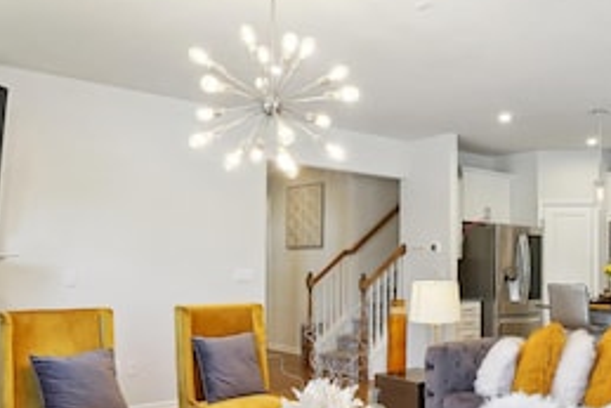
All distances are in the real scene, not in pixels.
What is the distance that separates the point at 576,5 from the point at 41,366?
344cm

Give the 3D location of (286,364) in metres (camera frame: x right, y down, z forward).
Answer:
(-0.20, 1.98, 7.96)

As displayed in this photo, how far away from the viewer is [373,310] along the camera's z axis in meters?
7.06

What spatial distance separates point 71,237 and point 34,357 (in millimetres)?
1921

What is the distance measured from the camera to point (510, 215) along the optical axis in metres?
7.86

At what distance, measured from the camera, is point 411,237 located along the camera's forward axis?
728 centimetres

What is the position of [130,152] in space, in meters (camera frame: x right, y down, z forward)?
(-1.38, -0.38, 5.72)

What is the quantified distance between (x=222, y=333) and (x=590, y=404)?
232 centimetres

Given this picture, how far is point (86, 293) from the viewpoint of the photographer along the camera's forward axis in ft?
17.8

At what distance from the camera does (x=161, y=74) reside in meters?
5.28

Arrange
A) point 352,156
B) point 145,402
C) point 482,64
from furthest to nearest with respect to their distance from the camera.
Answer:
point 352,156 > point 145,402 > point 482,64

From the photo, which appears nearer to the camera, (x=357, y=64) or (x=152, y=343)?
(x=357, y=64)

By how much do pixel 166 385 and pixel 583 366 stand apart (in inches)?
140

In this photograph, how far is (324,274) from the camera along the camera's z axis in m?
7.90

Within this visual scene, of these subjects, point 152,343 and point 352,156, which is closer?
point 152,343

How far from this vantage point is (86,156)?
217 inches

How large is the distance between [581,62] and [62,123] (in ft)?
12.7

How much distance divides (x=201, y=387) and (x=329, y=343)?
12.0 feet

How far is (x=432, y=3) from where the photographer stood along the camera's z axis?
367 centimetres

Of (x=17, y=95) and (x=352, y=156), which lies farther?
(x=352, y=156)

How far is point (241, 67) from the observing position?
16.1 ft

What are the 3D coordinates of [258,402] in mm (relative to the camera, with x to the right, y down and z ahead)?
(-265, 1193, 3886)

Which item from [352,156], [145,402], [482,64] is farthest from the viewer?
[352,156]
